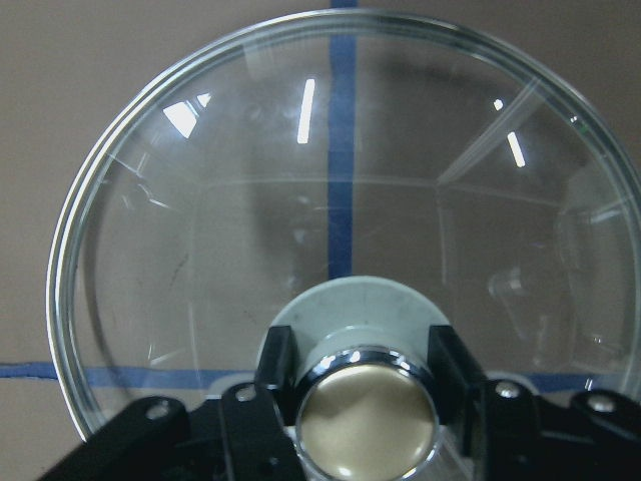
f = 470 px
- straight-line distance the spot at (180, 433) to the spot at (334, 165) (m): 0.12
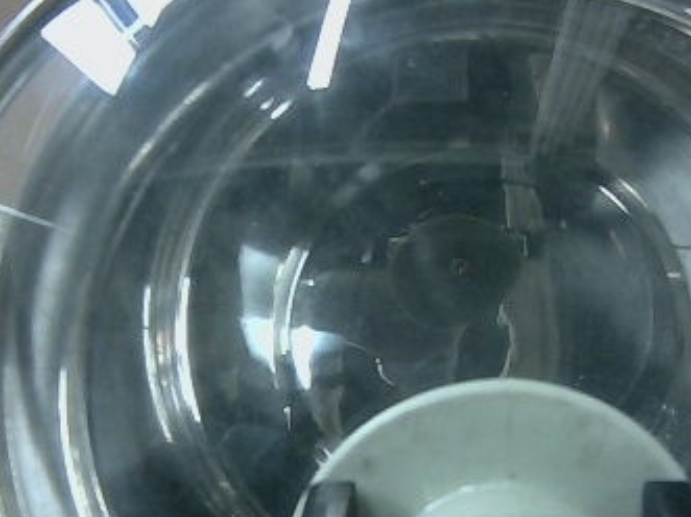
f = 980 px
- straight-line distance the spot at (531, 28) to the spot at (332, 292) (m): 0.10
